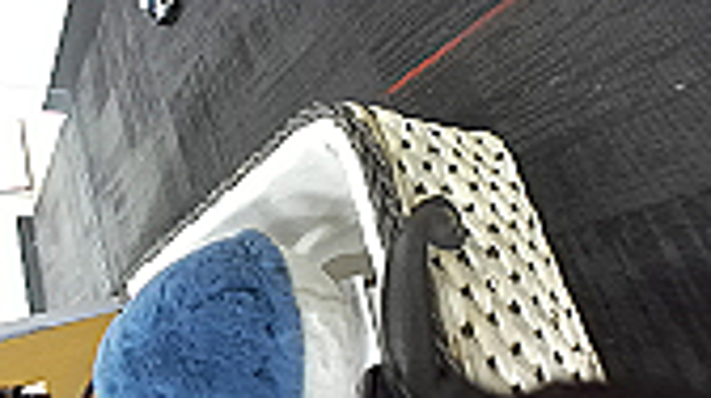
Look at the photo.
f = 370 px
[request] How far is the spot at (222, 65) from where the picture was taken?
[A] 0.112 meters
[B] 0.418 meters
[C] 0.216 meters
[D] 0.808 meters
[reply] D
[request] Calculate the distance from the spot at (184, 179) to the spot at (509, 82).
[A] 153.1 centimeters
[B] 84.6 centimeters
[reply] B
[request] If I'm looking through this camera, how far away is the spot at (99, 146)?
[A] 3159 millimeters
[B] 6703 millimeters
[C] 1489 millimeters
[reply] C
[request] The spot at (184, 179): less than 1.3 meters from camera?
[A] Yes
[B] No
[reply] A
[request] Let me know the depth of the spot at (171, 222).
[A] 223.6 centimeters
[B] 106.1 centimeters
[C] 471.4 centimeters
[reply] B
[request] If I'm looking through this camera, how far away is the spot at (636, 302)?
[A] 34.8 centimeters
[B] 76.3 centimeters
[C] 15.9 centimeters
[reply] A
